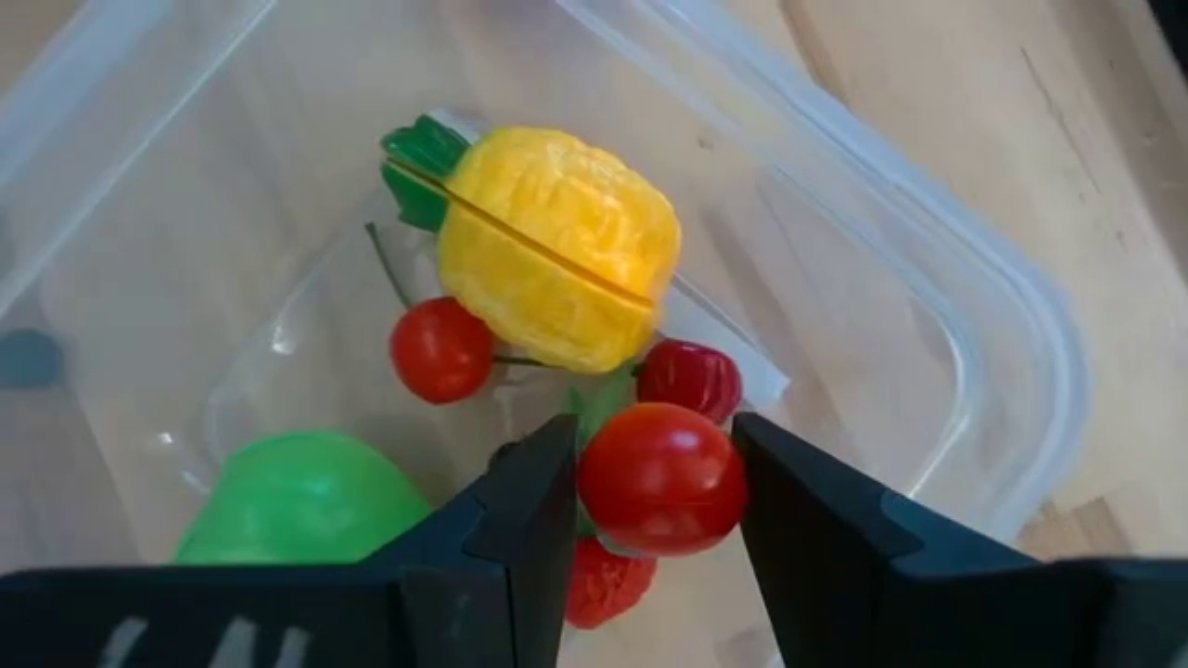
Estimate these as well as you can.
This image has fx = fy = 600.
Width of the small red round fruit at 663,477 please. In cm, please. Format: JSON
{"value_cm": 2.5}
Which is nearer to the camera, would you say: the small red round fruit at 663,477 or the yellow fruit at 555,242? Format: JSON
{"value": "small red round fruit"}
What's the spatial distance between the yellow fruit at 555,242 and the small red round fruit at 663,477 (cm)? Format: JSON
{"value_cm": 5.5}
